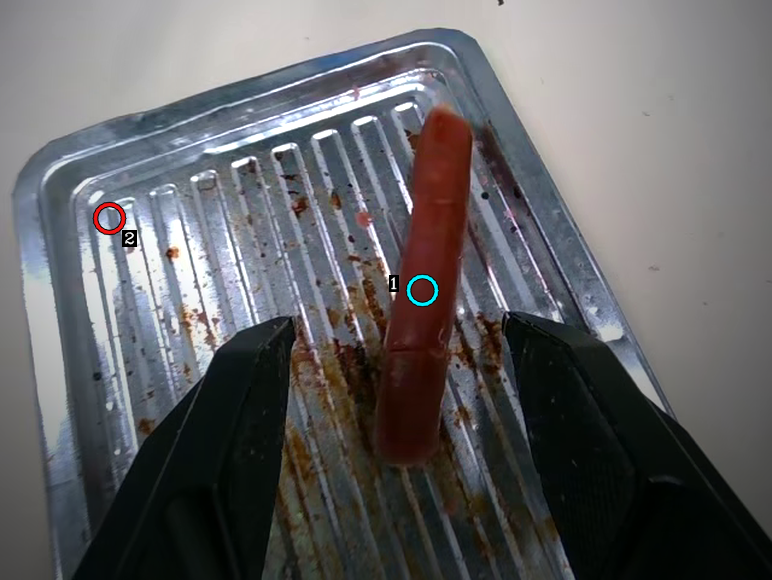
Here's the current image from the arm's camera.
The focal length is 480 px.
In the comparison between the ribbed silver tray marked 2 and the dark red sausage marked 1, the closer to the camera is the dark red sausage.
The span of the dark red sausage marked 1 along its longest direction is 0.10 metres.
